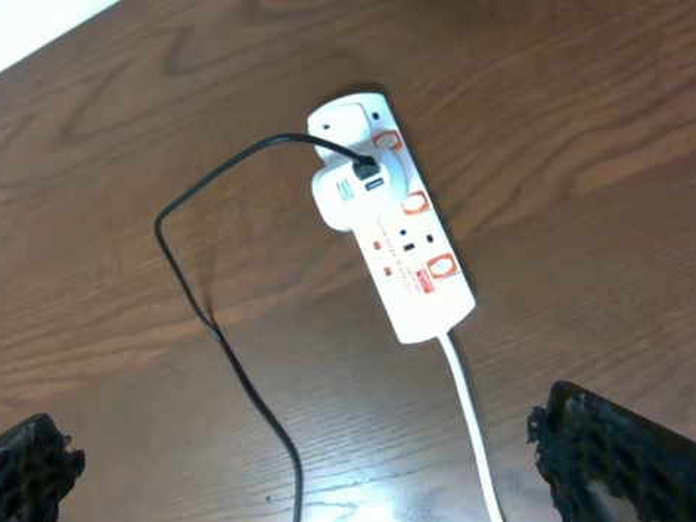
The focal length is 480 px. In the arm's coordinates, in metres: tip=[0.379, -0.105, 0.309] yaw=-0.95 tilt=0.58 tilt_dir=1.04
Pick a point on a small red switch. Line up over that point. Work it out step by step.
Small red switch: pixel (437, 269)
Spot straight below the gripper: (382, 339)
Gap right in the image: about 0.044 m
Gap up in the image: about 0.057 m
Image right, in the arm's axes = (cos(yaw), sin(yaw)) = (cos(-0.95), sin(-0.95)) = (0.582, -0.813)
Image up, in the arm's axes = (-sin(yaw), cos(yaw)) = (0.813, 0.582)
Move = gap right * image right + gap up * image up = 0.044 * (0.582, -0.813) + 0.057 * (0.813, 0.582) = (0.072, -0.003) m
Target = tip + move = (0.379, -0.105) + (0.072, -0.003) = (0.451, -0.108) m
Distance to move = sqrt(0.072^2 + (-0.003)^2) = 0.072 m
Lined up before the move (within 0.02 m)? 0.072 >= 0.02, so no
